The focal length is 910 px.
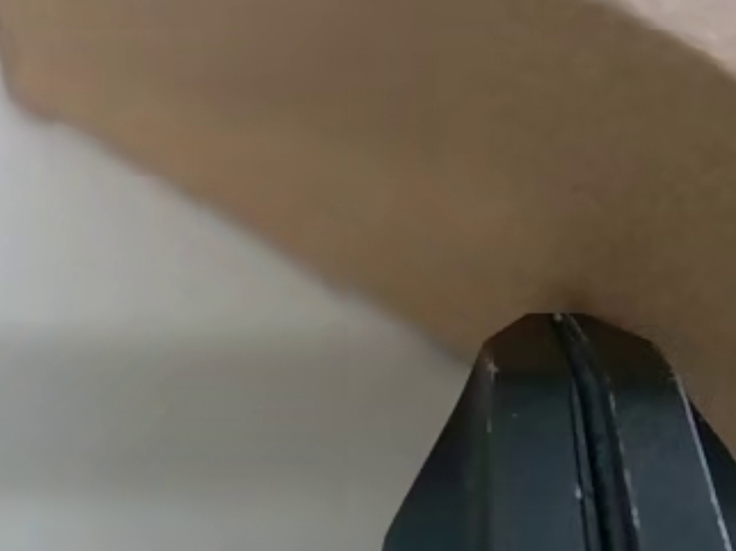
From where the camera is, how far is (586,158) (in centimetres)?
8.0

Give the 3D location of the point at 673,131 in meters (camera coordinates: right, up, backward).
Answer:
(0.025, 0.012, -0.073)

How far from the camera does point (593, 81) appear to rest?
7.4 cm

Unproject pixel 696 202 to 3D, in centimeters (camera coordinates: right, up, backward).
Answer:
(2.9, 0.6, -7.6)

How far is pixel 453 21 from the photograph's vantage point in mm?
78

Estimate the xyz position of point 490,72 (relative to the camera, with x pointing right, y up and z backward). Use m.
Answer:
(0.011, 0.018, -0.079)

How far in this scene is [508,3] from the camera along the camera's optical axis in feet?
0.24

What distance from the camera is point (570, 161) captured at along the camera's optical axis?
8.1cm

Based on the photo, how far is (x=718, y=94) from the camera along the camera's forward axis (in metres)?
0.07

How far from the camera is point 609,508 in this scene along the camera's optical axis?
2.40 inches

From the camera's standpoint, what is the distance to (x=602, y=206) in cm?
8.2

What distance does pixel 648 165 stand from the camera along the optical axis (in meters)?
0.08
